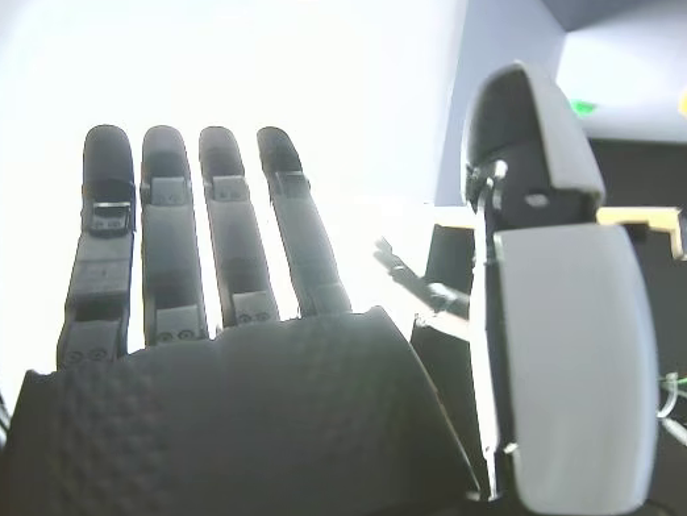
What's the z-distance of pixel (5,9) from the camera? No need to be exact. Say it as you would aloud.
Three hundred nine millimetres
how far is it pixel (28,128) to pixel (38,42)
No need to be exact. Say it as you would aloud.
Sixty-six millimetres
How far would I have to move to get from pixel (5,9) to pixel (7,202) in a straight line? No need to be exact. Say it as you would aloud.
One hundred forty-three millimetres
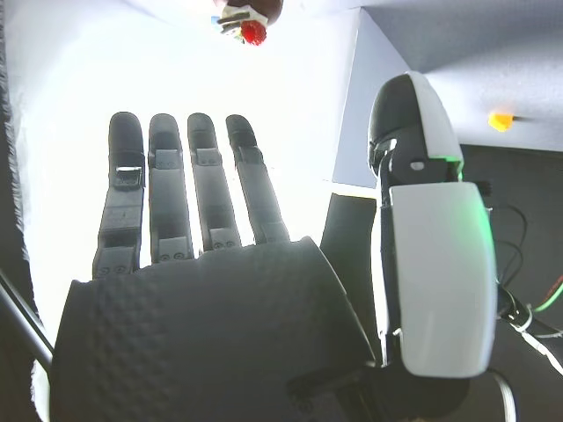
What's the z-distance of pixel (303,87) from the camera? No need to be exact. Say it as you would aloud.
Three hundred six millimetres
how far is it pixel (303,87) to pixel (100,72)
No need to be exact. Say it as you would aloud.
Two hundred forty-eight millimetres
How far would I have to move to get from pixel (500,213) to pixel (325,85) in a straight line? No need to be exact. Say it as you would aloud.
Eight hundred twenty-one millimetres
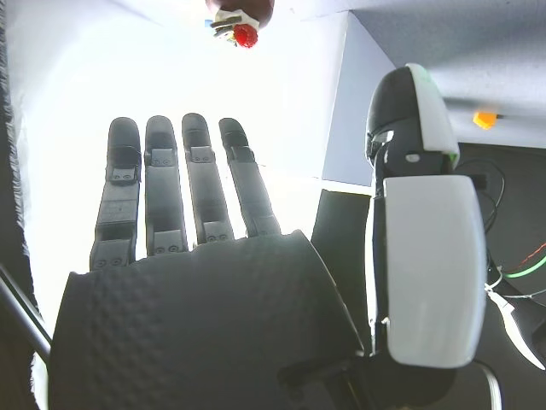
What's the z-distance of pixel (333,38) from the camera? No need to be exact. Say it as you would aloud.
Two hundred seventy-two millimetres
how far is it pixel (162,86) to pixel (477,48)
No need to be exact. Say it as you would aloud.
Three hundred ninety-two millimetres
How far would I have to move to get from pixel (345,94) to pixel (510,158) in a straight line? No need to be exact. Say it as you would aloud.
Seven hundred eighty-three millimetres
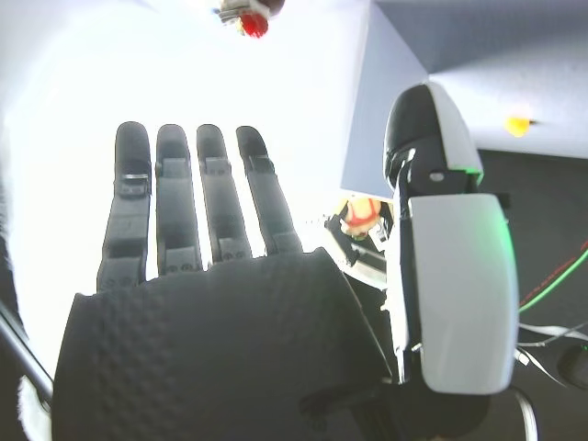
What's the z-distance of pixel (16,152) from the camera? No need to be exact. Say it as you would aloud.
Two hundred eighty-nine millimetres
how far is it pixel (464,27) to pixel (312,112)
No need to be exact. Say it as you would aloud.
One hundred sixty millimetres
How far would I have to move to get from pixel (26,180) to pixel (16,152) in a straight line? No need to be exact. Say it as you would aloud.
Thirty millimetres
